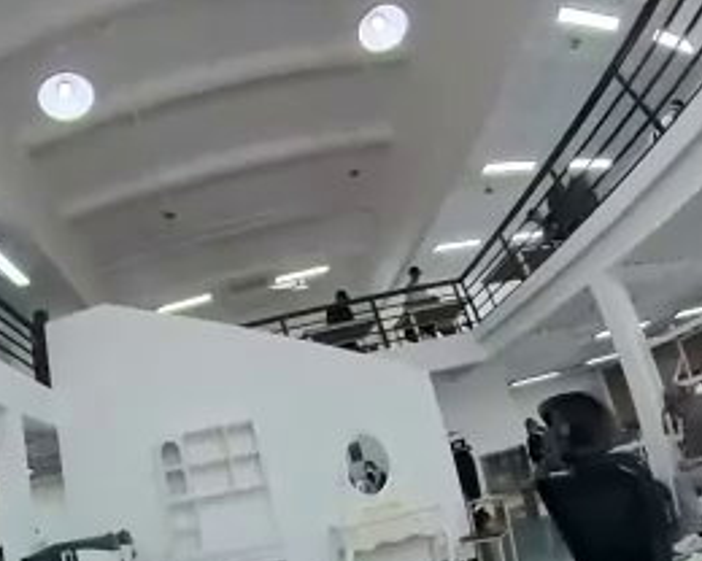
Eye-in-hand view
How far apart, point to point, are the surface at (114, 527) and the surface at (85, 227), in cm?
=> 509.3
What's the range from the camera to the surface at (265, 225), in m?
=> 7.916
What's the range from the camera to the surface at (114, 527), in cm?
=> 282.7
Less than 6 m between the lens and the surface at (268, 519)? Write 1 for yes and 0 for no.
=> 1
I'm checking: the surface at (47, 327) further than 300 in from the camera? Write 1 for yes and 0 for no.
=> 0
